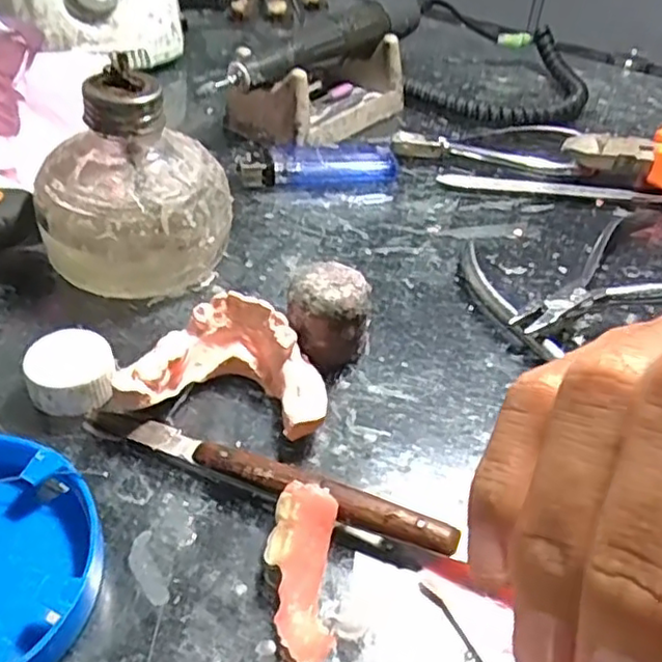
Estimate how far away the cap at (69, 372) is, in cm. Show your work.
Edges: (22, 370), (116, 370)
Actual span parallel to the image plane ≈ 3.2 cm
Apparent span = 116 - 22 = 94 px
Focal length ≈ 680 px
Distance from the camera = focal length × actual span / apparent span = 680 × 3.2 / 94 = 23.1 cm
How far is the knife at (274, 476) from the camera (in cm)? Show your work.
Edges: (87, 419), (459, 540)
Actual span parallel to the image plane ≈ 12.2 cm
Apparent span = √((459 - 87)² + (540 - 419)²) = 391 px
Distance from the camera = focal length × actual span / apparent span = 680 × 12.2 / 391 = 21.2 cm
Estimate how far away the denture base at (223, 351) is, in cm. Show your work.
Edges: (112, 377), (327, 411)
Actual span parallel to the image plane ≈ 7.5 cm
Apparent span = √((327 - 112)² + (411 - 377)²) = 218 px
Distance from the camera = focal length × actual span / apparent span = 680 × 7.5 / 218 = 23.4 cm
